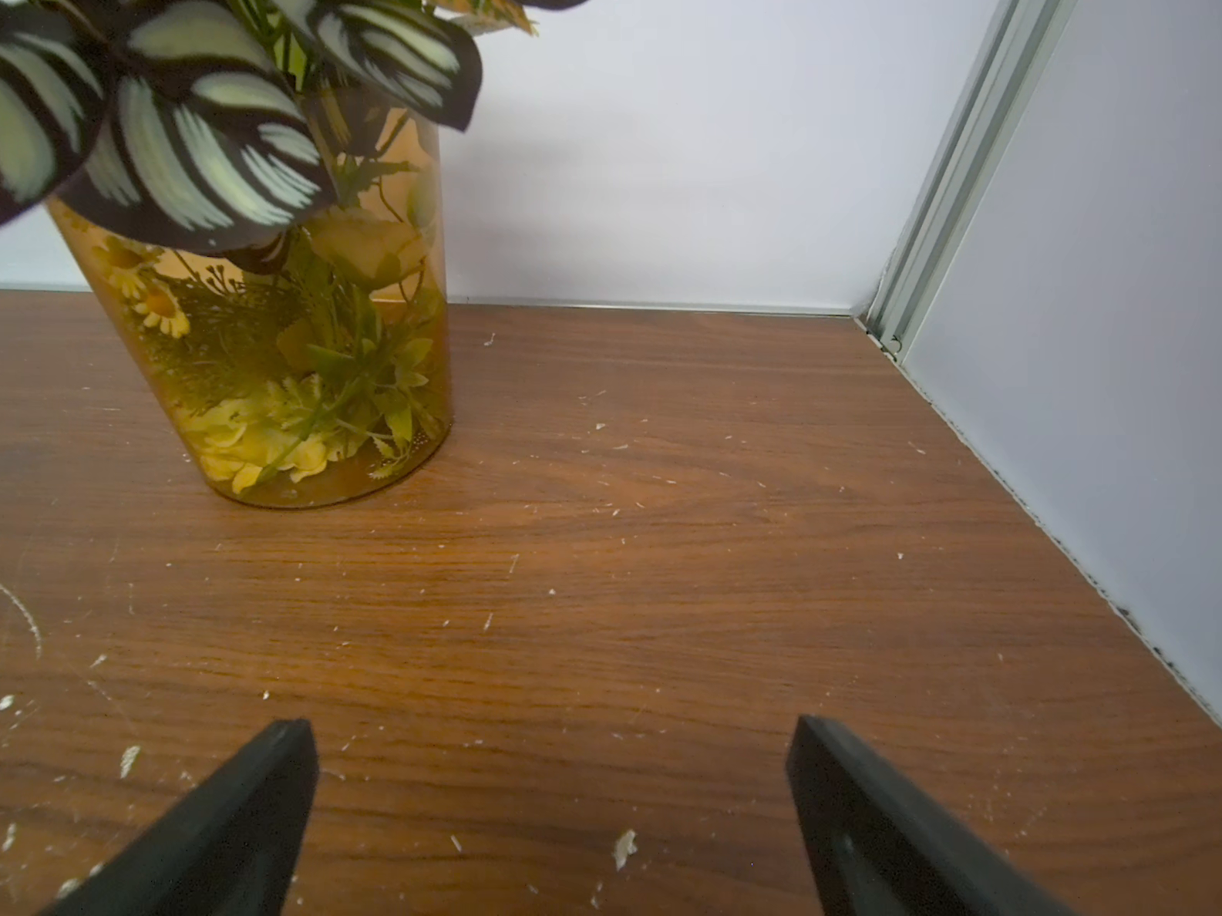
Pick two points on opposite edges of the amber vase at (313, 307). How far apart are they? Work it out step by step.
Real size ≈ 14.1 cm
Opposite edges: (143, 372), (443, 258)
Size in the image = √((443 − 143)² + (372 − 258)²) = 321 px
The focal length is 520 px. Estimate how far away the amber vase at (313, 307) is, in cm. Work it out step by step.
Depth = focal length × real size / size in the image = 520 × 14.1 / 321 = 22.8 cm
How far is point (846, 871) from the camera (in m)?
0.080
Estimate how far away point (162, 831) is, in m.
0.064
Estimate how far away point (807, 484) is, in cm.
28.7
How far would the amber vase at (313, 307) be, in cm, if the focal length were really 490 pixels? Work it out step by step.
Depth = focal length × real size / size in the image = 490 × 14.1 / 321 = 21.5 cm
